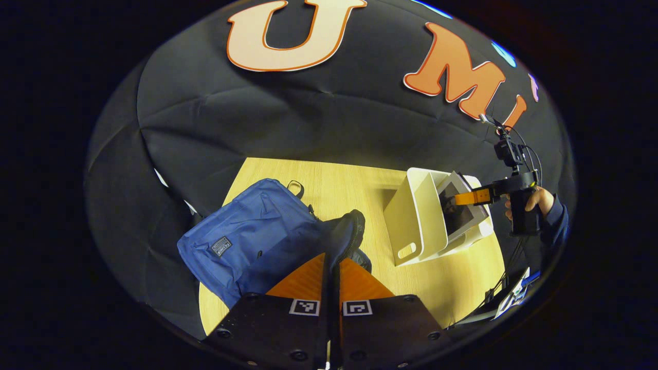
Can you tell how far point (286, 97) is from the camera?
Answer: I'd estimate 360 millimetres.
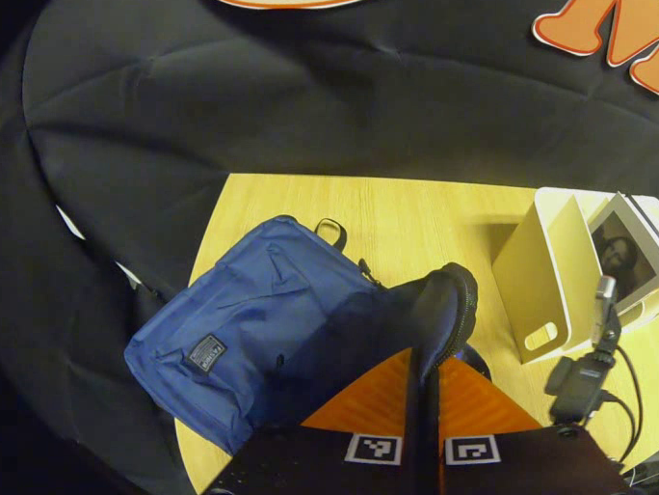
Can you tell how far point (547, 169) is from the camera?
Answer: I'd estimate 511 millimetres.
